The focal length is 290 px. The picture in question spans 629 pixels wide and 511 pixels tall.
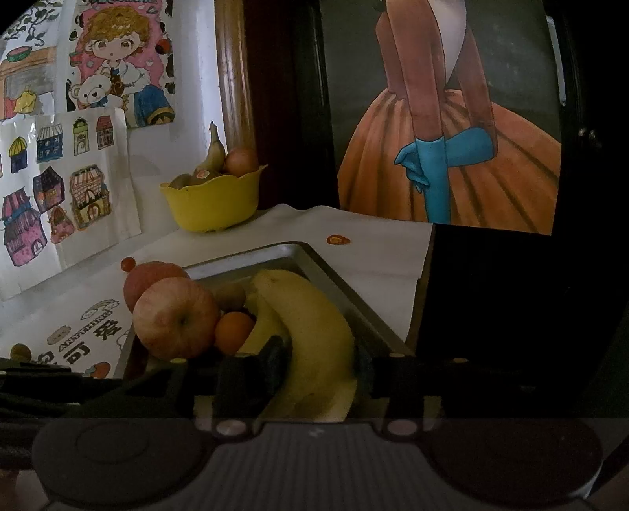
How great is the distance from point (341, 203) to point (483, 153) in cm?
41.2

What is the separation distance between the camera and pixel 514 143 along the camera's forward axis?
1.739ft

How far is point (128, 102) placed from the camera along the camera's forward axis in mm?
403

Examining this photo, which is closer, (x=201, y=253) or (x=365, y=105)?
(x=201, y=253)

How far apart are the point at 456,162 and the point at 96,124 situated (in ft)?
2.542

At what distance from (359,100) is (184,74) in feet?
1.423

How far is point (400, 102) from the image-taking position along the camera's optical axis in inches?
23.82

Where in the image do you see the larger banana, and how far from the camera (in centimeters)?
(314, 334), 14.3 centimeters

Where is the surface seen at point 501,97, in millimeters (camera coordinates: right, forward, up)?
(436, 491, 412)

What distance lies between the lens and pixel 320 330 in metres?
0.144

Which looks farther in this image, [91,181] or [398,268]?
[91,181]

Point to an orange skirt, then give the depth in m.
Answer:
[471, 176], 0.617 m

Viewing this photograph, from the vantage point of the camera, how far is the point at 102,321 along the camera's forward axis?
0.272m

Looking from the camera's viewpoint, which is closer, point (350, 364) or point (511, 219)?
point (350, 364)

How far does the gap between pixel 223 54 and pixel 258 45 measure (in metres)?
0.090

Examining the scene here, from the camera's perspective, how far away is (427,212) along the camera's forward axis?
0.708m

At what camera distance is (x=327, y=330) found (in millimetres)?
145

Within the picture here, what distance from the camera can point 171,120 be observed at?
516 millimetres

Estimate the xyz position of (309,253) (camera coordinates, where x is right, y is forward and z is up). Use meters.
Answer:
(-0.008, 0.340, 0.022)

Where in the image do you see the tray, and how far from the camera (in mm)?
(334,275), 282 mm
